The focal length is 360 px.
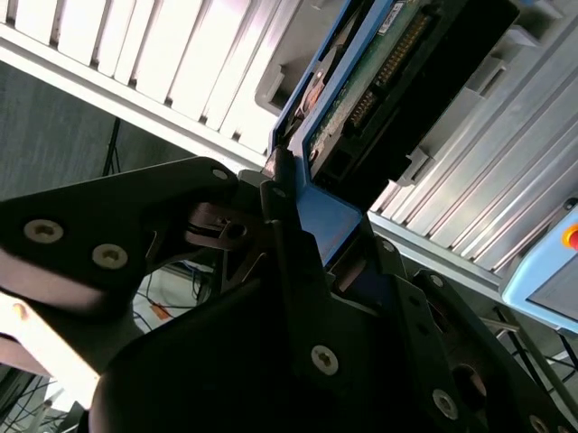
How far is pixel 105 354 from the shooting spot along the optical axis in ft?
0.213

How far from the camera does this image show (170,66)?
36.4cm

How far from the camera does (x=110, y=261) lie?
70 mm

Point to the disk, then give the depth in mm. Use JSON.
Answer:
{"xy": [361, 100], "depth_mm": 122}

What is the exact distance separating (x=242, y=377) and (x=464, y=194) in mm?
439

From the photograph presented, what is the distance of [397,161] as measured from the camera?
0.126 meters

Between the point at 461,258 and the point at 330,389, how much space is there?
19.05 inches

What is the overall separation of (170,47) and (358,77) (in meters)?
0.286

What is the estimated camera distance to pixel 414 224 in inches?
18.05

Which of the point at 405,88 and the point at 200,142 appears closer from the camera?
the point at 405,88

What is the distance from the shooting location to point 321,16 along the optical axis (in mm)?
333

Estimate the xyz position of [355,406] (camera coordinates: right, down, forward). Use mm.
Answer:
(13, 37, 67)

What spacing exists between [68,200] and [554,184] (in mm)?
514

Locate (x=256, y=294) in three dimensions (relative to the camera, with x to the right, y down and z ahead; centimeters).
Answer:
(-0.7, 1.9, 8.4)

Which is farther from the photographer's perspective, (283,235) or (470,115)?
(470,115)

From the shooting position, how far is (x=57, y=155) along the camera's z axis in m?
1.278

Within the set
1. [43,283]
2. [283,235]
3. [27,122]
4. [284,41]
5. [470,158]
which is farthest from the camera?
[27,122]

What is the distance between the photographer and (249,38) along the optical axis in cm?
35.0
